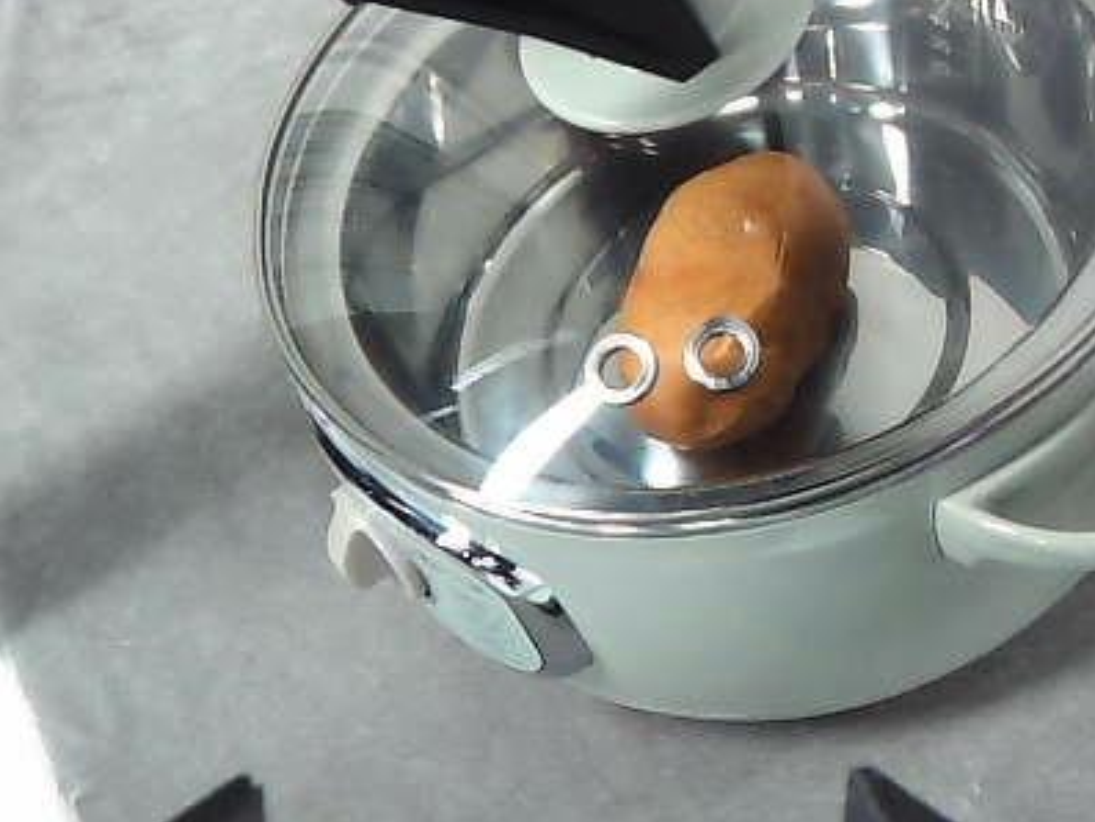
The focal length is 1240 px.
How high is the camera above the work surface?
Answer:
~0.37 m
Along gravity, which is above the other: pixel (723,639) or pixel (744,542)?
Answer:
pixel (744,542)
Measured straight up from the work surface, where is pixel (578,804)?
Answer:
~0.00 m
